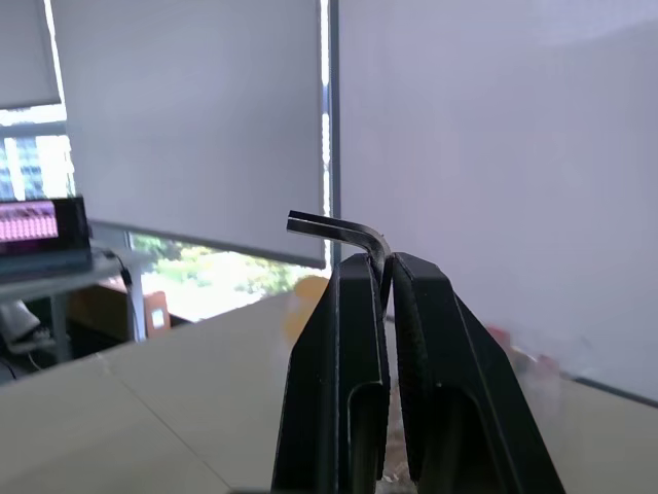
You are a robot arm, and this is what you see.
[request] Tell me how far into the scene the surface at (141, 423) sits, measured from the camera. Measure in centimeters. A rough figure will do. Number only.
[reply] 47
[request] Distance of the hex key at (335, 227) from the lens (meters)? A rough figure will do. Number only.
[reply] 0.10
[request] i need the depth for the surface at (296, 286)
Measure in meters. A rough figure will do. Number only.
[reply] 0.58
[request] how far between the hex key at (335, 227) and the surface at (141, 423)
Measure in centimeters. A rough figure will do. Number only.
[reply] 47
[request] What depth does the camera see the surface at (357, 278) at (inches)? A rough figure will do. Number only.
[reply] 3
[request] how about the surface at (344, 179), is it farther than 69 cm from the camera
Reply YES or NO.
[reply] YES
